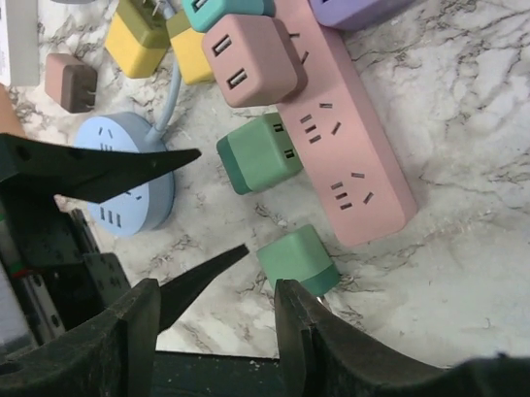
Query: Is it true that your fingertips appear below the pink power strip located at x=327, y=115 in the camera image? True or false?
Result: true
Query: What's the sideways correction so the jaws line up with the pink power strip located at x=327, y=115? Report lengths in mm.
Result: right by 57
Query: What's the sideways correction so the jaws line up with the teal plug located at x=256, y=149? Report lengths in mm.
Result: right by 20
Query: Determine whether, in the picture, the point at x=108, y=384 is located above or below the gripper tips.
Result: below
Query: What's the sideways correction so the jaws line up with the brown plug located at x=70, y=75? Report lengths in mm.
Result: left by 136
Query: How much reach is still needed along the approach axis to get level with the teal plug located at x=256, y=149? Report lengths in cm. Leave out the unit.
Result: 13.2
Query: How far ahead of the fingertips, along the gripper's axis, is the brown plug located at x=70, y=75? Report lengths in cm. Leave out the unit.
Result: 26.2
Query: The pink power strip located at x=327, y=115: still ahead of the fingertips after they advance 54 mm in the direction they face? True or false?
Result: true
